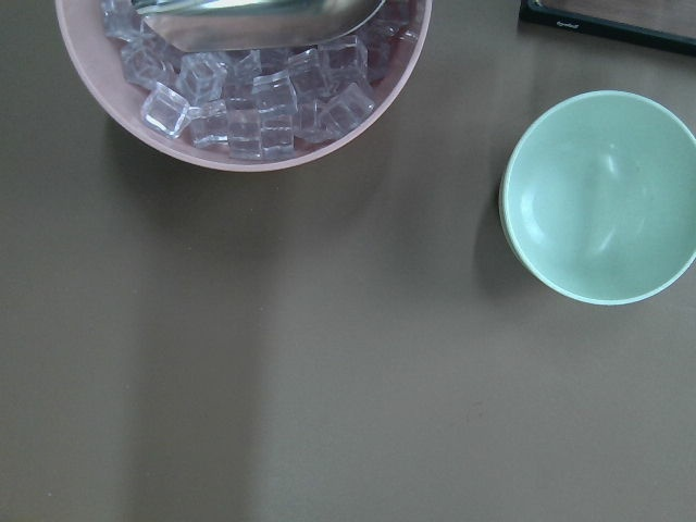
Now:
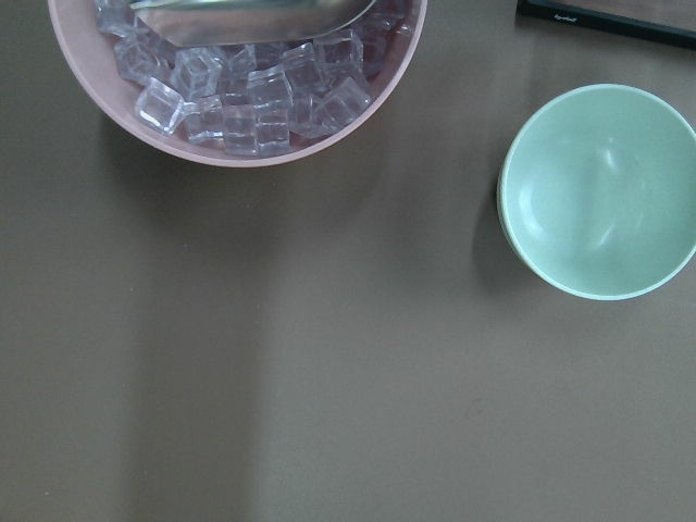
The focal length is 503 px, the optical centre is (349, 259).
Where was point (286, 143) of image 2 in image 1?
[290, 147]
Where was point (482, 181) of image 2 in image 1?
[484, 185]
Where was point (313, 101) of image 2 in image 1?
[318, 106]
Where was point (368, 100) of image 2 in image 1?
[372, 106]
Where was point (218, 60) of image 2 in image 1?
[223, 65]
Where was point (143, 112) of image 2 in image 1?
[148, 116]
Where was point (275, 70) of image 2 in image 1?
[280, 75]
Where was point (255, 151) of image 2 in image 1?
[259, 155]
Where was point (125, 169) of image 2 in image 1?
[130, 172]
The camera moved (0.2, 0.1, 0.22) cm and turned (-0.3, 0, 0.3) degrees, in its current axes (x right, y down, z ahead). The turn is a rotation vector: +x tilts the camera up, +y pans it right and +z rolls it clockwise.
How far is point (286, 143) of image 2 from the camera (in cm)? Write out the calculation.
Same point in image 1: (290, 147)
Lens distortion: small
Corrected for the turn = (290, 147) rotated by (0.3, 0, -0.3) degrees = (289, 145)
Parallax in x = 289 - 286 = 3 px, too small to triangulate
Estimated depth: about 31.1 cm
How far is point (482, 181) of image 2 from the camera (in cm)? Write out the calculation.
Same point in image 1: (484, 185)
Lens distortion: small
Corrected for the turn = (484, 185) rotated by (0.3, 0, -0.3) degrees = (484, 182)
Parallax in x = 484 - 482 = 2 px, too small to triangulate
Estimated depth: about 36.8 cm
